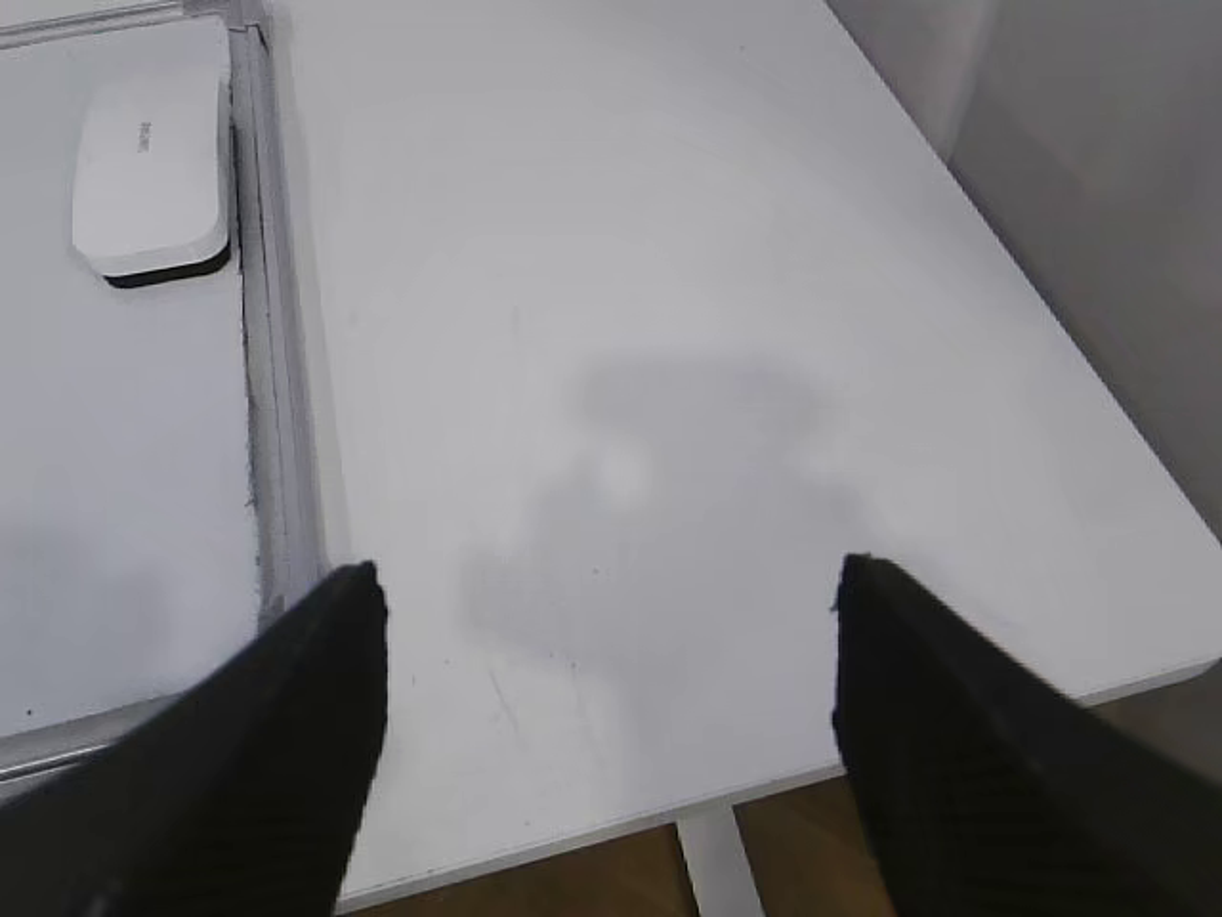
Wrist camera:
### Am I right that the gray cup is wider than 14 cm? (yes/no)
I don't see any gray cup in this image.

